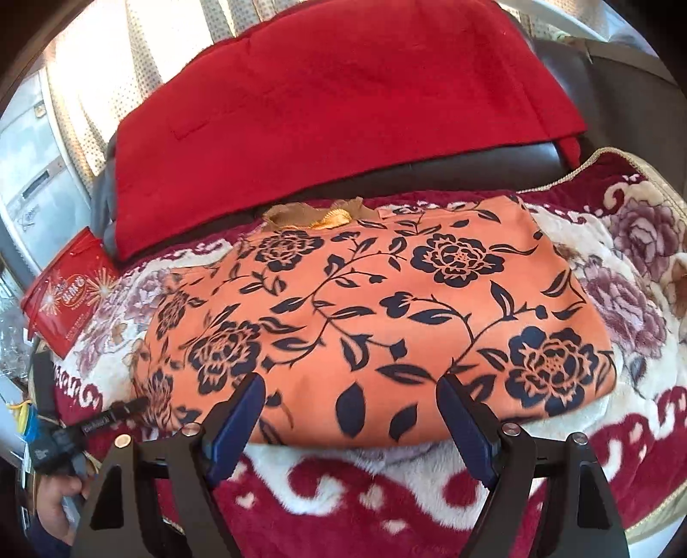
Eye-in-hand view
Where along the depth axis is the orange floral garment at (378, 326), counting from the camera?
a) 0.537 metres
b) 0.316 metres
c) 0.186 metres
c
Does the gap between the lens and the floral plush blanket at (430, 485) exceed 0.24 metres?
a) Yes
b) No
b
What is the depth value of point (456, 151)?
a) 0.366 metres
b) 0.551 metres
a
